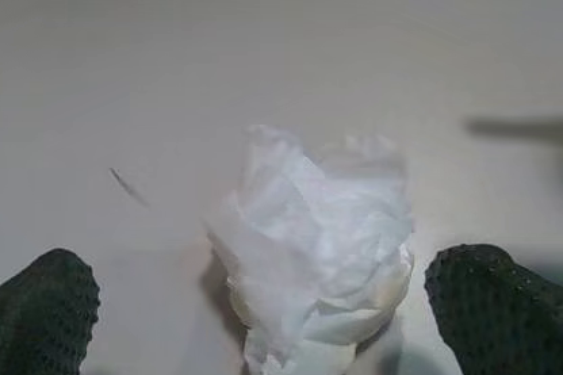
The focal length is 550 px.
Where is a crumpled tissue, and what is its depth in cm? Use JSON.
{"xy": [318, 260], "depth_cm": 11.6}
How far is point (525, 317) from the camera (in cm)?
7.5
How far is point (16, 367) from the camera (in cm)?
6.9
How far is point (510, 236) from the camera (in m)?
0.160
